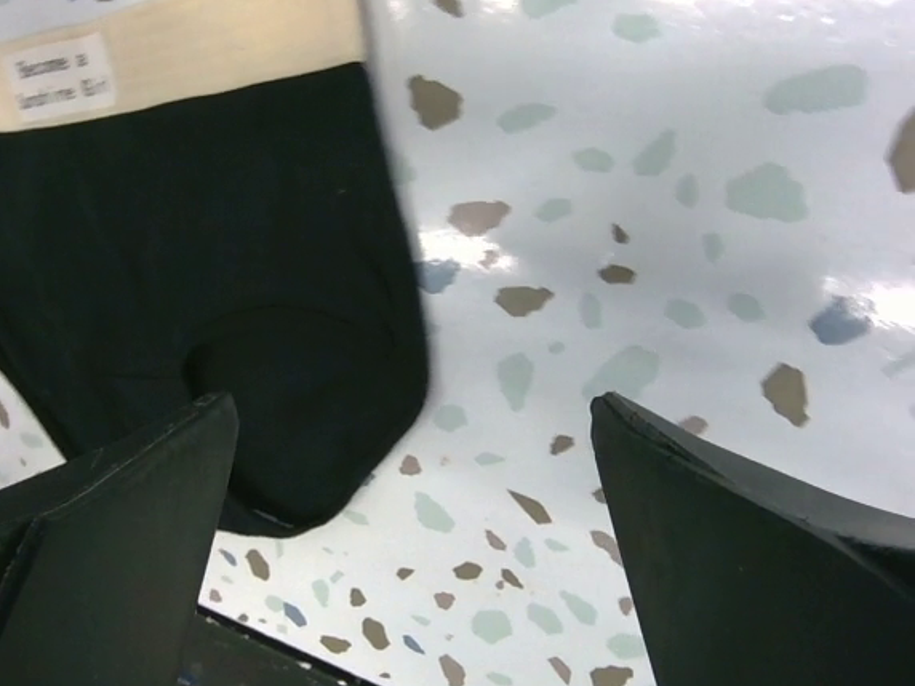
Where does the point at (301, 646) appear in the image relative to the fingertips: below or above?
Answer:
below
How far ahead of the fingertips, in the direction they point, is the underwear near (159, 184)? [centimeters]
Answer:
13.0
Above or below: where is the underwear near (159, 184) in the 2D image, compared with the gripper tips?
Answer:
above
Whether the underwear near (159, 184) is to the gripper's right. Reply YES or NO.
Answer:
NO
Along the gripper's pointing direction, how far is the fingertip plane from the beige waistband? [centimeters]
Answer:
13.5
